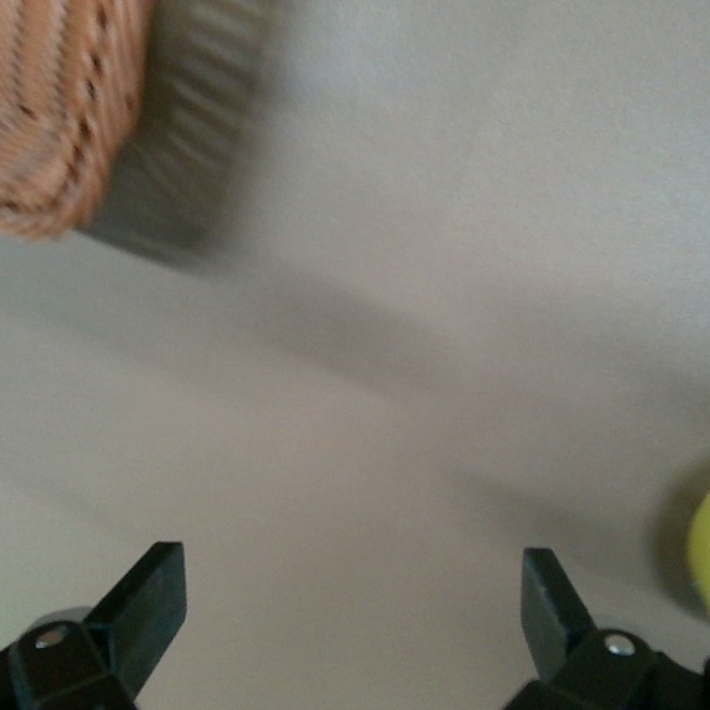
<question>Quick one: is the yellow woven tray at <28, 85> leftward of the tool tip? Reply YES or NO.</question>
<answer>YES</answer>
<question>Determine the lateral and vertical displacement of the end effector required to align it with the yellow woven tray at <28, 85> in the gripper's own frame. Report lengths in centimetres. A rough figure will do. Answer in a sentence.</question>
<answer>To center the yellow woven tray at <28, 85> on the tool axis, the gripper moves 15 centimetres to the left and 18 centimetres up.</answer>
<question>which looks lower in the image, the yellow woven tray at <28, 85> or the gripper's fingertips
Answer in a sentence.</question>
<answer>The gripper's fingertips are lower in the image.</answer>
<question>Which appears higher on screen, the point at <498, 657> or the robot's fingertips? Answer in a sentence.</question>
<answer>The robot's fingertips are higher in the shot.</answer>
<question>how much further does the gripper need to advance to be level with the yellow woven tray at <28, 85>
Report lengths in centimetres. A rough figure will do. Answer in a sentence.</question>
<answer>In the pointing direction, the distance still to close between the jaws and the yellow woven tray at <28, 85> is 11 centimetres.</answer>
